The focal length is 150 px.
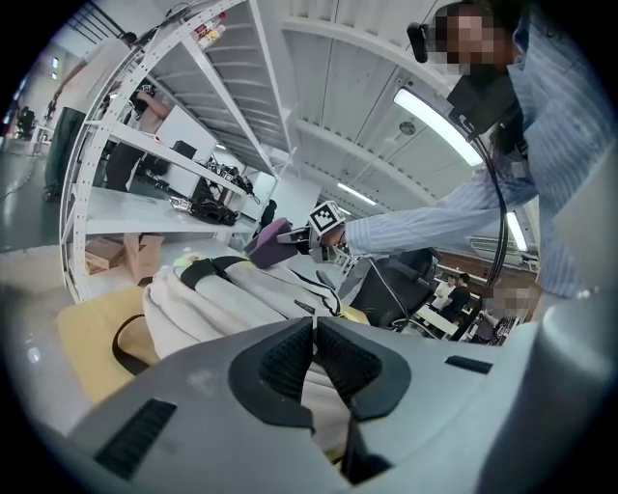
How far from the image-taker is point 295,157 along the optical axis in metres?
4.07

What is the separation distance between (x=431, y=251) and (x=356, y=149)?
271.4cm

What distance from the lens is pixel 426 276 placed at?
1.884 feet

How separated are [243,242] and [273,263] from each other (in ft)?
6.11

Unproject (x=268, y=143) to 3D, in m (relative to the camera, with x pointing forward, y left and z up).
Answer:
(1.847, 0.636, 1.527)

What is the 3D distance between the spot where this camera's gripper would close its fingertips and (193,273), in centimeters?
15.4

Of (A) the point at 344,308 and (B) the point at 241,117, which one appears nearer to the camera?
(A) the point at 344,308

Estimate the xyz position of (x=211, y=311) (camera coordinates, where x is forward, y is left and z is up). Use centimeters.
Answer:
(12.7, 10.3, -6.7)

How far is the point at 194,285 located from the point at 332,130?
3.29 metres

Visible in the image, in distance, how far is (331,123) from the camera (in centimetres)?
223.2

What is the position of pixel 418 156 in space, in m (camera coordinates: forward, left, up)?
(1.923, -1.799, 1.526)

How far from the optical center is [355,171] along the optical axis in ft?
11.46

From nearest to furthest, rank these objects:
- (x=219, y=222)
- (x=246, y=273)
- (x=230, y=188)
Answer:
(x=246, y=273) → (x=230, y=188) → (x=219, y=222)

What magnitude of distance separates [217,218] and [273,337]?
4.925 feet

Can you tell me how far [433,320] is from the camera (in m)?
1.11

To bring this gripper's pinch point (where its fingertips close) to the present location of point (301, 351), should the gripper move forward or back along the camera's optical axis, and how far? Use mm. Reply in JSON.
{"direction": "back", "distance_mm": 25}

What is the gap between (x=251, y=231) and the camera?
6.727 feet

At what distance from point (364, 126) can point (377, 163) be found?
807 mm

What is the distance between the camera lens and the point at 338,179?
14.517 feet

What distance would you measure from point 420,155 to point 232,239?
138.48 inches

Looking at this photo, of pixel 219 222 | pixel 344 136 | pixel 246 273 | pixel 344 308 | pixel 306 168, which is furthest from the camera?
pixel 306 168

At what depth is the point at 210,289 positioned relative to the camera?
0.14 metres

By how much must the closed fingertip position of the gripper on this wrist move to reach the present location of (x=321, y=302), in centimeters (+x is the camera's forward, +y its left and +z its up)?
(26.9, -1.6, -9.7)

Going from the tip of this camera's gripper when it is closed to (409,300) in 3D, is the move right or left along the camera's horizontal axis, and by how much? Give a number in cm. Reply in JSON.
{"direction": "right", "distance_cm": 53.9}

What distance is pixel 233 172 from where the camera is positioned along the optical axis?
45.51 inches

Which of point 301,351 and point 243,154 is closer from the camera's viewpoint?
point 301,351

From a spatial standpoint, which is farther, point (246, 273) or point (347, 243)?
point (347, 243)
